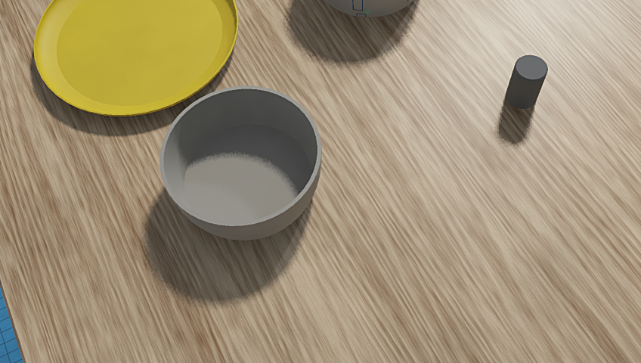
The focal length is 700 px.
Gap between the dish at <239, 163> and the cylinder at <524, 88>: 12 cm
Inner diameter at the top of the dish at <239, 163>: 9 cm
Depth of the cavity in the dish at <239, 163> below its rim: 3 cm
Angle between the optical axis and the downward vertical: 28°
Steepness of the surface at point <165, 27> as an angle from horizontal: 0°
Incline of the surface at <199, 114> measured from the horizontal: 85°
